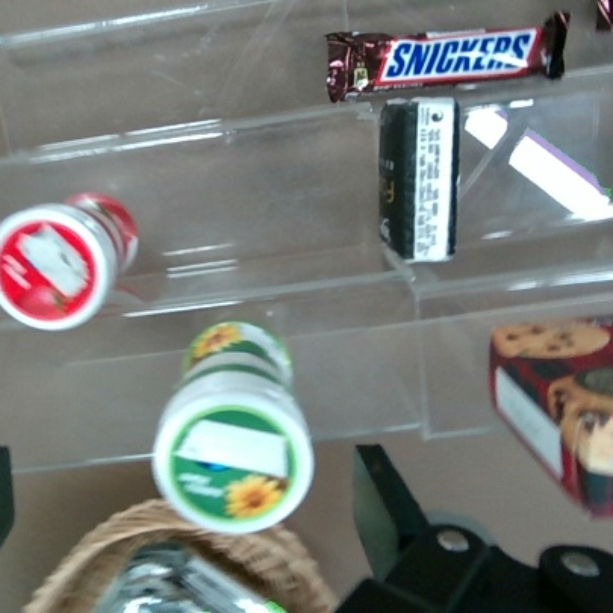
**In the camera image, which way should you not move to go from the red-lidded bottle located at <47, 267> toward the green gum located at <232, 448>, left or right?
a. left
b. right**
a. left

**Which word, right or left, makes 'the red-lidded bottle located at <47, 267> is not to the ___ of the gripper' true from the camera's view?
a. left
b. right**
b. right

